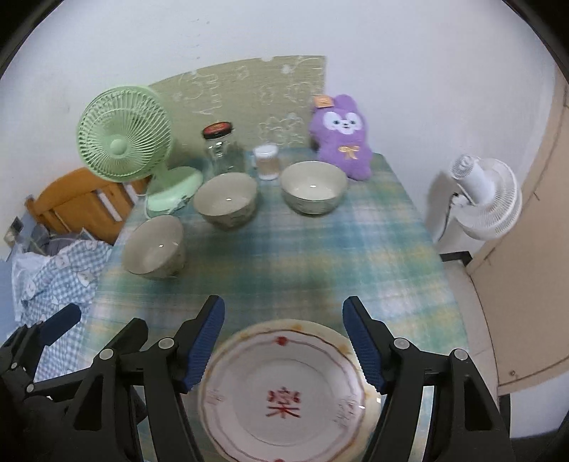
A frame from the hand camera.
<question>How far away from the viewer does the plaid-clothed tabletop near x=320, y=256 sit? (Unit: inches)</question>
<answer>14.2 in</answer>
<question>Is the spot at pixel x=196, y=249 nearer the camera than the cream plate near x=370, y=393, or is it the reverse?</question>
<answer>the cream plate near x=370, y=393</answer>
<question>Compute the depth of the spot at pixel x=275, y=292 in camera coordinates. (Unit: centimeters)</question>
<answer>32.6 cm</answer>
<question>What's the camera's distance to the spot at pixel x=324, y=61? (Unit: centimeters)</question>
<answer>37.8 cm</answer>
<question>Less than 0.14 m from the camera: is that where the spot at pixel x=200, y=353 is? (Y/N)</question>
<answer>Y</answer>
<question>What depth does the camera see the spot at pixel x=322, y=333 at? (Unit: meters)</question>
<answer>0.239 m</answer>
